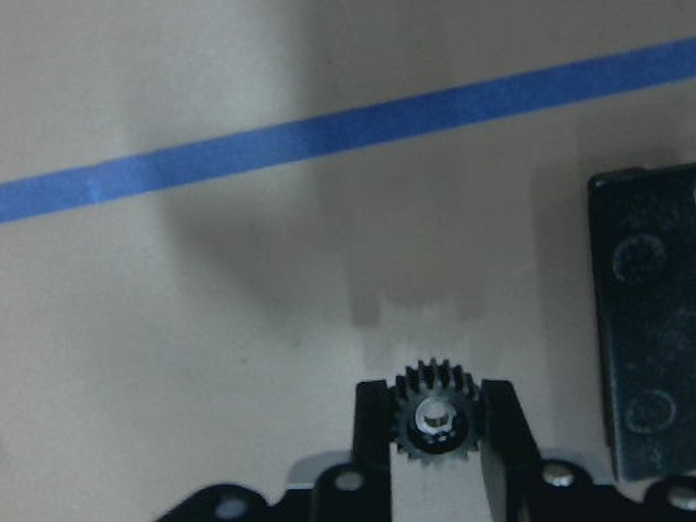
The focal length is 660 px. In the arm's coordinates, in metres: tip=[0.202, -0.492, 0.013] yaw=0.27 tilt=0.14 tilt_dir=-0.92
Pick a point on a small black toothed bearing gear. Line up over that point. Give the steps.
Small black toothed bearing gear: pixel (438, 422)
Spot straight below the gripper: (434, 422)
Error right in the picture ≈ 0.000 m
Error up in the picture ≈ 0.004 m
Picture right, in the arm's axes = (cos(yaw), sin(yaw)) = (cos(0.27), sin(0.27)) = (0.964, 0.267)
Picture up, in the arm's axes = (-sin(yaw), cos(yaw)) = (-0.267, 0.964)
Move = error right × picture right + error up × picture up = 0.000 × (0.964, 0.267) + 0.004 × (-0.267, 0.964) = (-0.001, 0.004) m
Goal = tip + move = (0.202, -0.492) + (-0.001, 0.004) = (0.201, -0.488) m
Distance to move = √((-0.001)² + 0.004²) = 0.004 m
Lined up before the move (within 0.02 m)? 0.004 < 0.02, so yes
